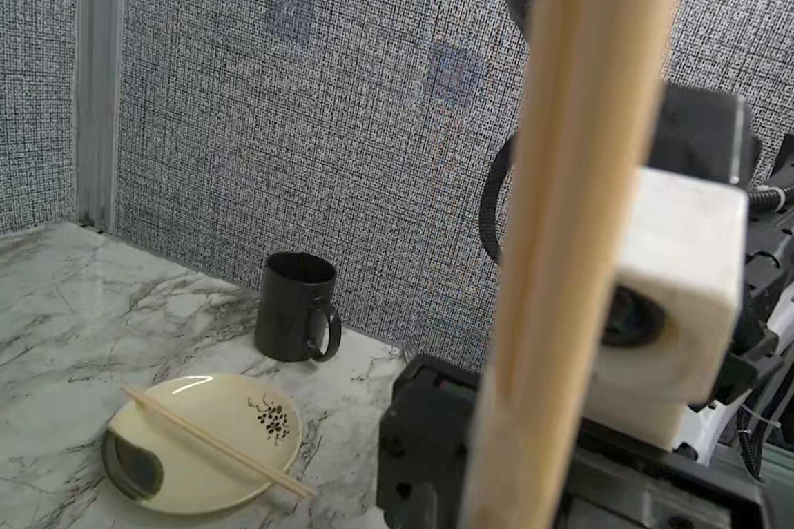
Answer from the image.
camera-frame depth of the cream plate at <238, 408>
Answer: 43.1 cm
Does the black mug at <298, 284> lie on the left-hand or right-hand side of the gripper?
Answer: Left
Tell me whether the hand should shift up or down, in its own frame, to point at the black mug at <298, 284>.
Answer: Down
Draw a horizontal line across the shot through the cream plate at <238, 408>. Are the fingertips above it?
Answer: No
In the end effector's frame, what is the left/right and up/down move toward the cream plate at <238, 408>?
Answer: 19.2 cm to the left and 23.6 cm down
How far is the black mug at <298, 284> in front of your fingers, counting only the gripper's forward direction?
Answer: 36.0 cm
